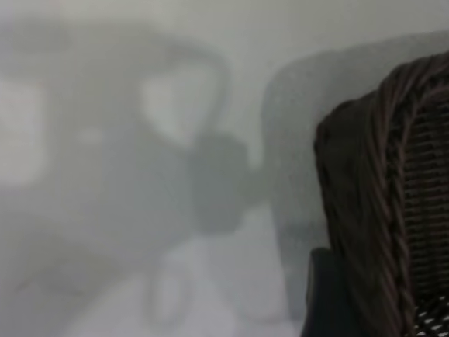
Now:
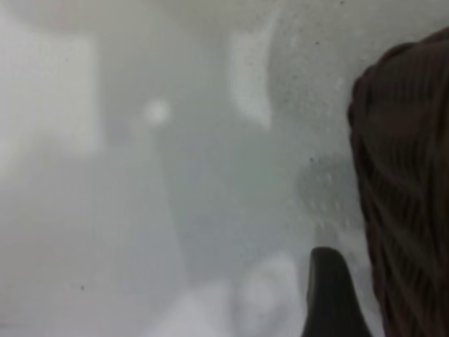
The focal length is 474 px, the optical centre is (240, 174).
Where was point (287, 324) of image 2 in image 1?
[276, 297]
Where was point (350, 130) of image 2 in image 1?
[316, 157]
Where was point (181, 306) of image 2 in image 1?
[202, 282]
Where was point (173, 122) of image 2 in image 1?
[196, 152]
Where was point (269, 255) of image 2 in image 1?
[262, 246]
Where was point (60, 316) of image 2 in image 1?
[119, 288]
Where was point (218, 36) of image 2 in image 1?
[226, 96]
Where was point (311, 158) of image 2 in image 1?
[289, 177]
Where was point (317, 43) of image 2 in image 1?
[291, 99]
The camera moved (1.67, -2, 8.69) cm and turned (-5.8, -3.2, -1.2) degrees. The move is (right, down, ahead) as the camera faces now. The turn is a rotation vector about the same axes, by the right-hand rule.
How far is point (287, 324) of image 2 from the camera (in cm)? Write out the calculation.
Same point in image 1: (276, 297)
Lens distortion: small
Corrected for the turn = (276, 297) rotated by (5.8, 3.2, 1.2) degrees = (300, 248)
Parallax in y = 248 - 324 = -76 px
Pixels from centre = 248 - 174 = 74 px
Depth = (focal length · move down - pixels from centre · move ahead) / parallax = (474 · (-2) - 74 · 8.69) / (-76) = (-948 - 643.06) / (-76) = -1591.06 / (-76) = 20.9 cm
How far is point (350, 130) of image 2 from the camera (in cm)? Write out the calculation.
Same point in image 1: (316, 157)
Lens distortion: small
Corrected for the turn = (316, 157) rotated by (5.8, 3.2, 1.2) degrees = (345, 110)
Parallax in y = 110 - 130 = -20 px
Pixels from centre = 110 - 174 = -64 px
Depth = (focal length · move down - pixels from centre · move ahead) / parallax = (474 · (-2) - (-64) · 8.69) / (-20) = (-948 - (-556.16)) / (-20) = -391.84 / (-20) = 19.6 cm
